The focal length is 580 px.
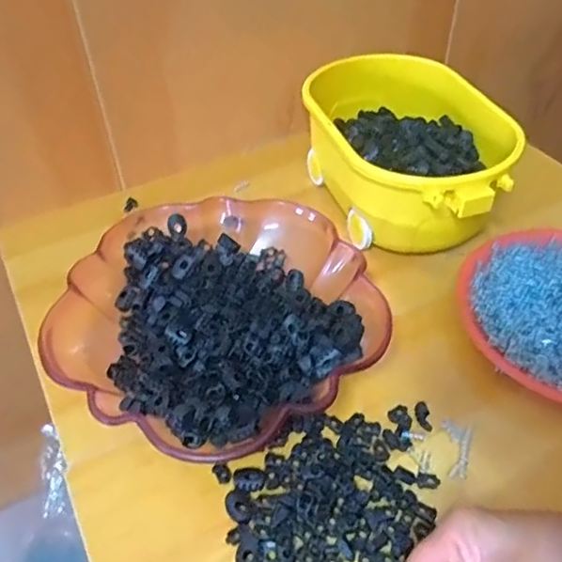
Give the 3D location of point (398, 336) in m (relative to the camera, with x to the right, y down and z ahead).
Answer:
(0.103, 0.049, 0.505)

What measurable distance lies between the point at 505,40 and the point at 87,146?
1.15 meters

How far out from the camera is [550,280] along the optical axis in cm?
49.8

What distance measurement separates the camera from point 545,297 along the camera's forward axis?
0.49 m

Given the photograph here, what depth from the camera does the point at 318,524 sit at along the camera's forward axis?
0.38m

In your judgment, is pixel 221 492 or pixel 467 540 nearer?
pixel 467 540

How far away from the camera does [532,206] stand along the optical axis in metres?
0.66

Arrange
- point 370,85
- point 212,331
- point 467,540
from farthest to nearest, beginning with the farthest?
1. point 370,85
2. point 212,331
3. point 467,540

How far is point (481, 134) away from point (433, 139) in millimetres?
49

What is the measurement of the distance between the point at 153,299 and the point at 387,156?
25.4 centimetres

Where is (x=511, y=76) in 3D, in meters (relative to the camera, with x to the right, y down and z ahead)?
(0.572, -0.507, 1.428)

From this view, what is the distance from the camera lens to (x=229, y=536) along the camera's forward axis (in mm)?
376

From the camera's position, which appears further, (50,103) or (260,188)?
(260,188)

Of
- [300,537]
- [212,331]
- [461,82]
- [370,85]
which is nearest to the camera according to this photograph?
[300,537]

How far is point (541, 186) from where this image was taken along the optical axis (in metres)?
0.65

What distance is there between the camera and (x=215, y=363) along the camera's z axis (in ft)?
1.41

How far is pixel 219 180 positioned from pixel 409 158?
261 millimetres

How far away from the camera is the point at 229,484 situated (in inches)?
15.71

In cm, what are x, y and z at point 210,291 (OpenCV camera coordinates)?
(-6.0, 0.9, 48.7)

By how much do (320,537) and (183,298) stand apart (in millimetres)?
215

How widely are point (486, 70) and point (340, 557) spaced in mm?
1372

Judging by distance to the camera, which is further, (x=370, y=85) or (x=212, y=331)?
(x=370, y=85)

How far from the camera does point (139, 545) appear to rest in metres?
0.37
